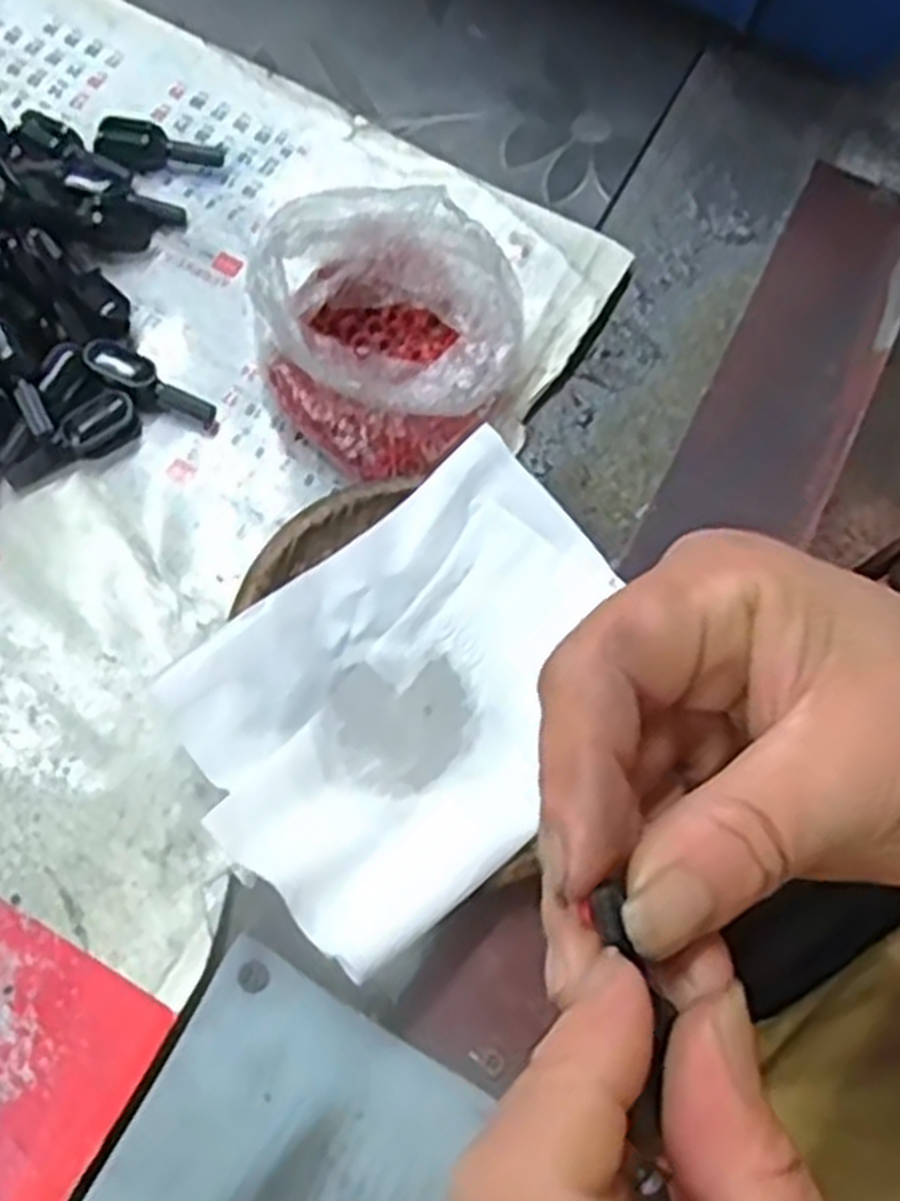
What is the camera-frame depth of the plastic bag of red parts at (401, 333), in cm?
31.7
